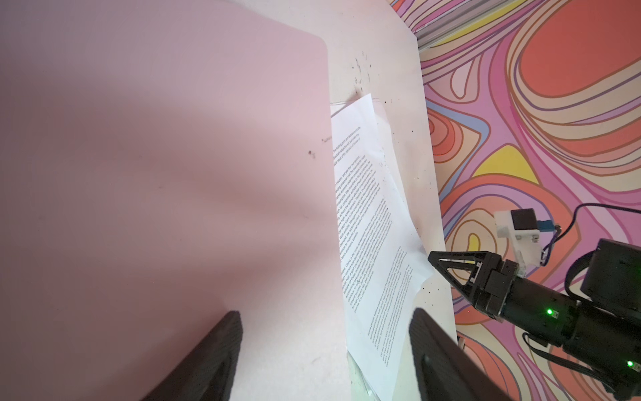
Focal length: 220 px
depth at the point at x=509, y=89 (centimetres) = 48.3
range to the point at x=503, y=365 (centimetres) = 52.9
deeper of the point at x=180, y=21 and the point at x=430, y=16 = point at x=430, y=16
